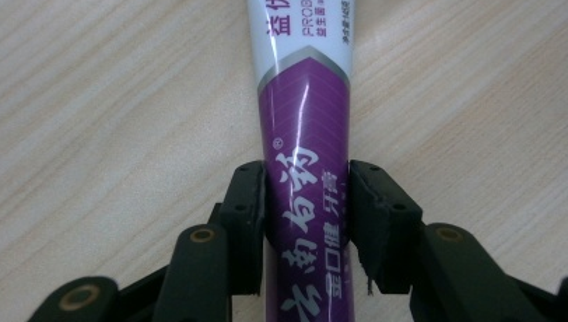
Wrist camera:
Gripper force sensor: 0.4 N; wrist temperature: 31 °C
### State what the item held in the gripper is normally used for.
It is normally used for cleaning teeth.

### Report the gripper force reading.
The gripper force sensor reads 0.4 N.

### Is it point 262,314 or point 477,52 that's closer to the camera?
point 262,314

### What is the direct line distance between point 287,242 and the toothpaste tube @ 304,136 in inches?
1.2

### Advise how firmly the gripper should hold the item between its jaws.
Gently, without squeezing hard

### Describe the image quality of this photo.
The photo is somewhat soft and grainy, but the main object is still clear.

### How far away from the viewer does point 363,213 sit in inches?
3.2

